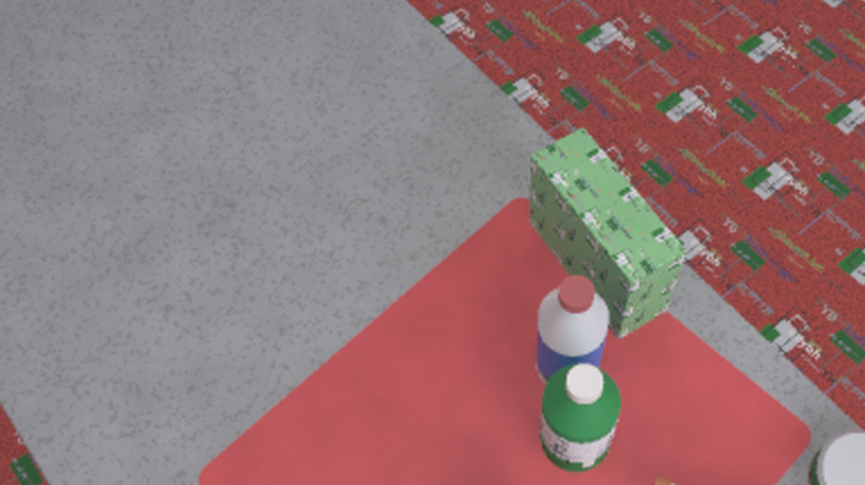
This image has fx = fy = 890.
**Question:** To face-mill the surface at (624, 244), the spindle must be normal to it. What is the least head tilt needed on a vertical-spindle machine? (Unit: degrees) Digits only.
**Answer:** 0

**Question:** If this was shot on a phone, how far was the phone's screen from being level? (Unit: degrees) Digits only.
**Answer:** 30

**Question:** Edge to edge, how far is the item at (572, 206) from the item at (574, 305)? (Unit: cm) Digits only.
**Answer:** 3

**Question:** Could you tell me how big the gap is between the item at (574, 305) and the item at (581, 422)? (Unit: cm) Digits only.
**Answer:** 1

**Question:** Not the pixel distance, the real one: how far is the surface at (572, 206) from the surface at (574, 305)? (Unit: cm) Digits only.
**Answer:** 13

